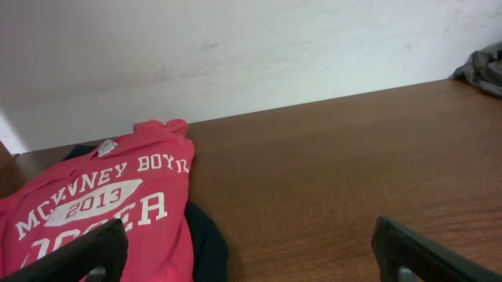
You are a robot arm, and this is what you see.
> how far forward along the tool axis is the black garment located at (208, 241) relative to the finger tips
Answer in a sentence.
The approach depth from the fingertips to the black garment located at (208, 241) is about 14.1 centimeters.
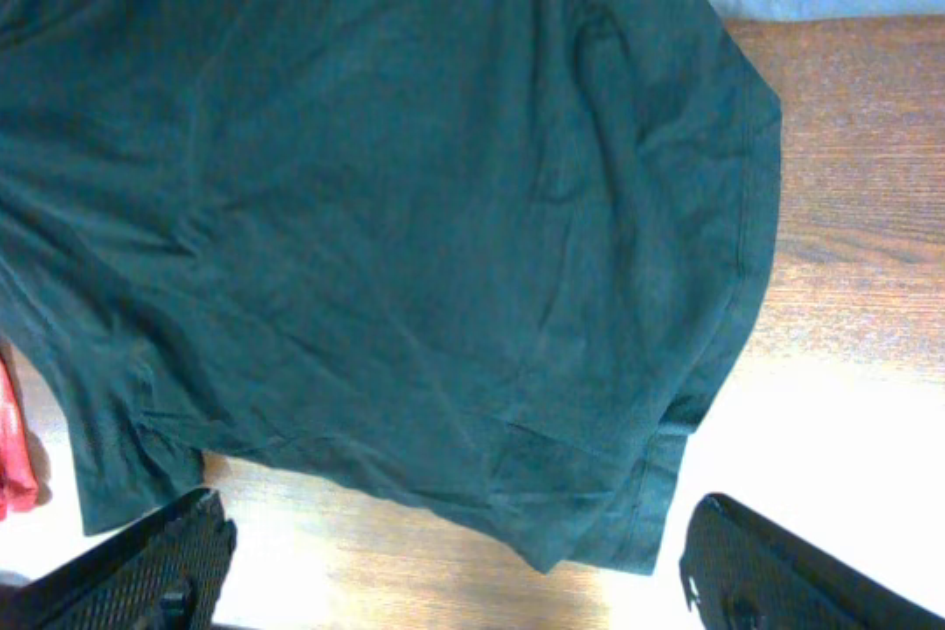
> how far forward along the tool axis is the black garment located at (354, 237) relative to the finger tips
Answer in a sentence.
The approach depth from the fingertips to the black garment located at (354, 237) is about 34.1 centimeters.
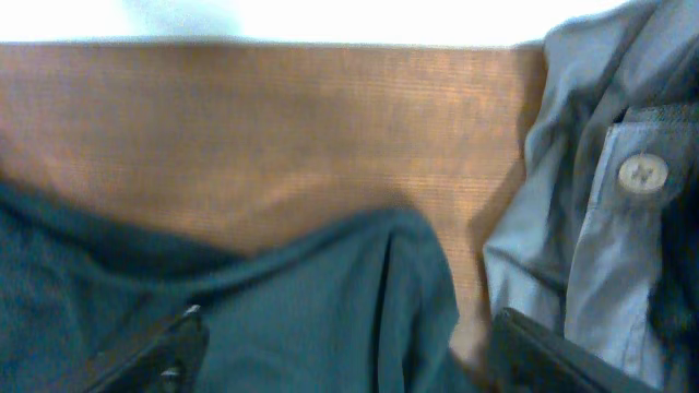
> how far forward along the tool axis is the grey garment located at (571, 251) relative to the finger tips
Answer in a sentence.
The approach depth from the fingertips to the grey garment located at (571, 251) is about 6.3 centimeters.
